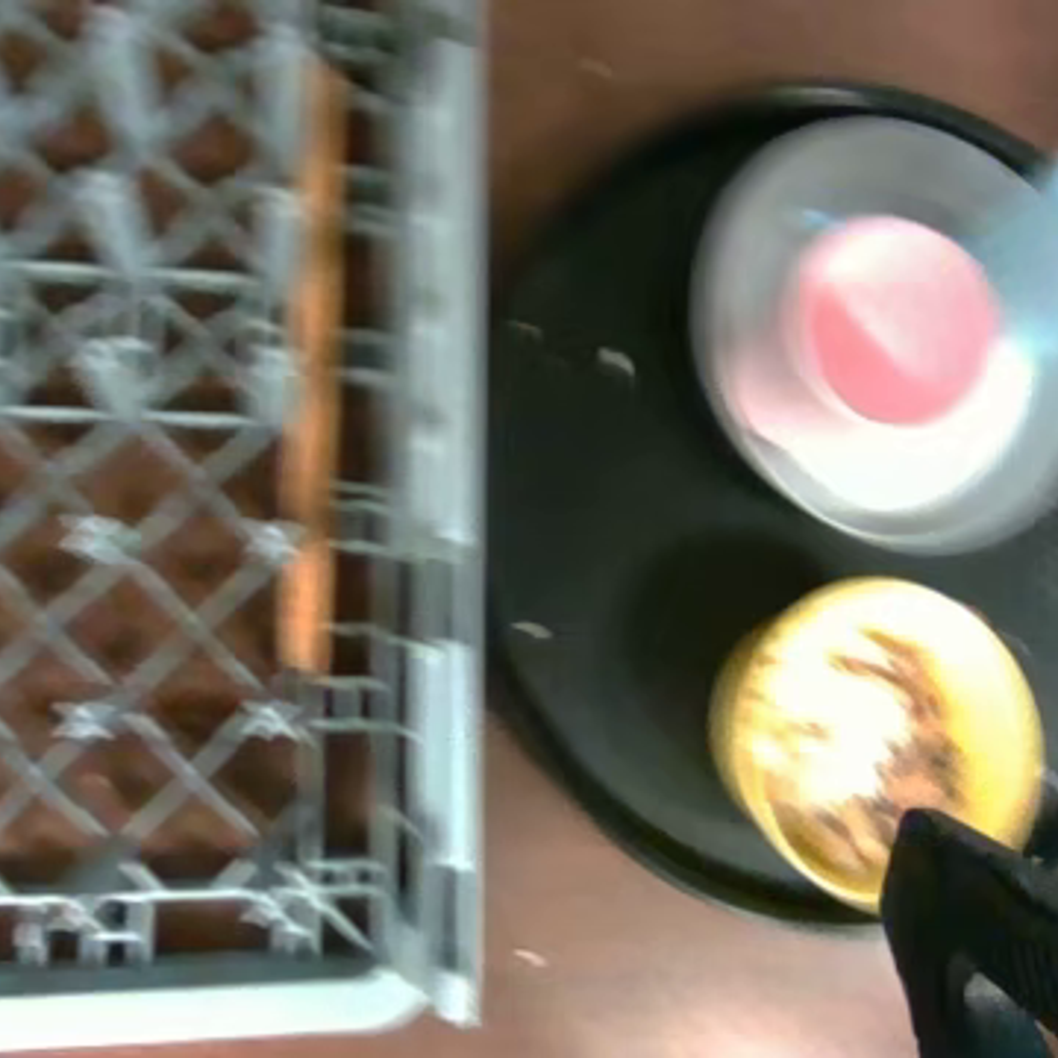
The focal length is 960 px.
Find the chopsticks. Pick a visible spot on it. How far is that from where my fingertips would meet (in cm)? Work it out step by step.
Where the fingertips would meet: pixel (415, 868), depth ~ 9.5 cm
Chopsticks: pixel (315, 383), depth ~ 35.7 cm
Ahead = object depth - fingertip depth = 35.7 - 9.5 = 26.2 cm
Right of the fingertips ~ -4.0 cm
Down from the fingertips ~ -8.9 cm
Straight-line distance = sqrt(ahead**2 + right**2 + down**2) = sqrt(26.2**2 + (-4.0)**2 + (-8.9)**2) = 28.0 cm
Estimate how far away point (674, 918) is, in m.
0.388
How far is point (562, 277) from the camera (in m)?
0.404
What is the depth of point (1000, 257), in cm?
38.5
